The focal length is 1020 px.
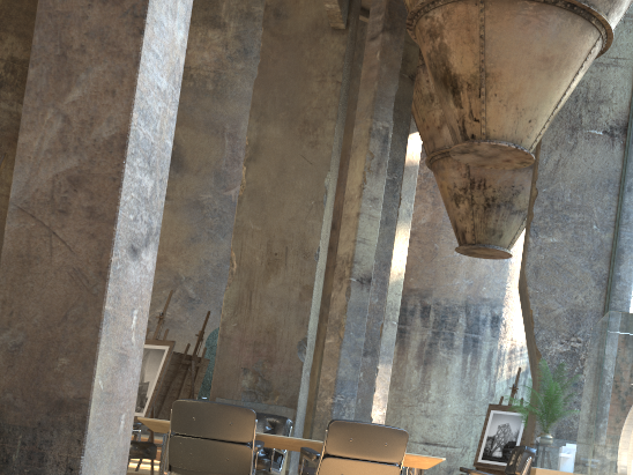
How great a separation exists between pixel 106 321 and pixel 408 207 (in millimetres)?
11338

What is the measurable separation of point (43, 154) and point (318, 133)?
734 centimetres

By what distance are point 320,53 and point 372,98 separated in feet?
4.81

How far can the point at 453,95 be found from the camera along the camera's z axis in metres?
9.95

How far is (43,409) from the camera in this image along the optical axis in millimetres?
5281

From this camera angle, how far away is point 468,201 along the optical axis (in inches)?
564

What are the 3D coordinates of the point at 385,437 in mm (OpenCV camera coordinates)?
(492, 1420, 7141)

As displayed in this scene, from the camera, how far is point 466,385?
18278 millimetres

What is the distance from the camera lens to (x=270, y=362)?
1221 centimetres

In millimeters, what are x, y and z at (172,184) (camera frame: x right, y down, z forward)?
(-2740, -981, 19818)

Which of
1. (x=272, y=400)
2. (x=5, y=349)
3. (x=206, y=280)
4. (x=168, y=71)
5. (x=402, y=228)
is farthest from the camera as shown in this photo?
(x=206, y=280)

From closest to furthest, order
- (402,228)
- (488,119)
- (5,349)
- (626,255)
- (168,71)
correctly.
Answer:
(5,349) < (168,71) < (488,119) < (402,228) < (626,255)

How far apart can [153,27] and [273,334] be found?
6.91m

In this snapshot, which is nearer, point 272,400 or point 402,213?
point 272,400

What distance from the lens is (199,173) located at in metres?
19.9

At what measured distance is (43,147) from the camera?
18.3ft

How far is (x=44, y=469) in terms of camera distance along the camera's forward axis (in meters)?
5.21

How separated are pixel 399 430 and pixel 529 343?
5303 millimetres

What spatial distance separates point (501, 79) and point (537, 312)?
9.67ft

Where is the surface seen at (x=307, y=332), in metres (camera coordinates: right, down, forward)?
(-0.10, 1.14, 12.23)

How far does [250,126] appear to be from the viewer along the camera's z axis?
507 inches

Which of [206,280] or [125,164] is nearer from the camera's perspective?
[125,164]

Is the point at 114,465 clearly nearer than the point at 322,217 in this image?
Yes
